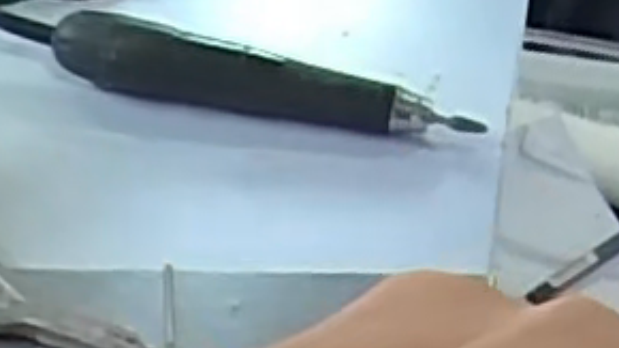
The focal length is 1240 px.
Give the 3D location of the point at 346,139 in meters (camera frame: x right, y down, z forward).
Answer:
(0.014, -0.013, 0.469)

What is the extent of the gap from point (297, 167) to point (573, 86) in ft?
1.101

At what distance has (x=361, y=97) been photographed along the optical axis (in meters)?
0.472

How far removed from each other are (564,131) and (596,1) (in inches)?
25.05

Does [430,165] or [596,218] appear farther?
[596,218]

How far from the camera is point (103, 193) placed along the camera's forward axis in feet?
1.477

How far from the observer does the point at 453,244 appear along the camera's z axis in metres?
0.458

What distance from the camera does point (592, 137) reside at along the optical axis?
0.684 metres

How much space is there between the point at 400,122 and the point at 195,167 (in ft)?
0.261

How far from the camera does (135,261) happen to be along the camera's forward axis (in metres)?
0.423

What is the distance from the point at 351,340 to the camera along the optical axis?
0.448 ft

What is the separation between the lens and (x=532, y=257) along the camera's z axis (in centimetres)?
62.4

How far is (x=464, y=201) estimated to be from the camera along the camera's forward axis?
1.507 ft

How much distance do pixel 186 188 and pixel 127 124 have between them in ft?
0.146

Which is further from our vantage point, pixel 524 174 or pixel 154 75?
pixel 524 174

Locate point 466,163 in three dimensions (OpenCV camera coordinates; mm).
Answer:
(59, -4, 468)

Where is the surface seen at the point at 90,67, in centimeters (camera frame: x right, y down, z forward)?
(-8.7, -4.2, 49.0)

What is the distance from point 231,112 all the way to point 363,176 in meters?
0.061

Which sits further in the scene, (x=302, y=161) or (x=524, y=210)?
(x=524, y=210)

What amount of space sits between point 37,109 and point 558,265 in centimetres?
27.6

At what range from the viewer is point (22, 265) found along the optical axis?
41.6 centimetres
